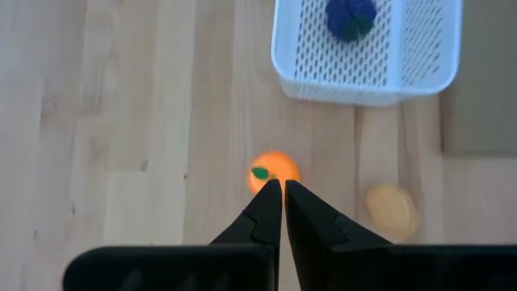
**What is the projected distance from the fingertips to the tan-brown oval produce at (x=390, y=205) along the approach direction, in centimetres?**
12 cm

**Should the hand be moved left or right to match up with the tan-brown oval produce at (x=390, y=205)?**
right

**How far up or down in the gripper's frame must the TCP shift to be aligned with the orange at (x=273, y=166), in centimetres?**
5 cm down

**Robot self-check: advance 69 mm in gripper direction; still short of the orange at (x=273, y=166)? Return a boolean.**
true

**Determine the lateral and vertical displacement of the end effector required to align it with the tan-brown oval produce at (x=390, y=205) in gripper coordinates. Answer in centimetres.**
12 cm right and 9 cm down

